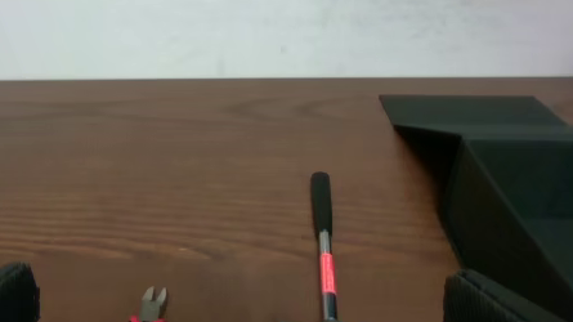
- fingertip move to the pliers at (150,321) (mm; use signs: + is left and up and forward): [58, -148, 117]
